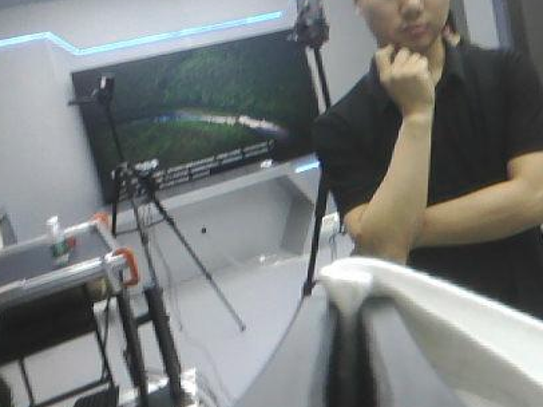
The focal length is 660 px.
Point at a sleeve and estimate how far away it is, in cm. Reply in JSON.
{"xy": [349, 174], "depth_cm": 116.2}
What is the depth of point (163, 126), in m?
4.910
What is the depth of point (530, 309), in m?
1.217
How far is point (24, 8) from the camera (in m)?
4.621
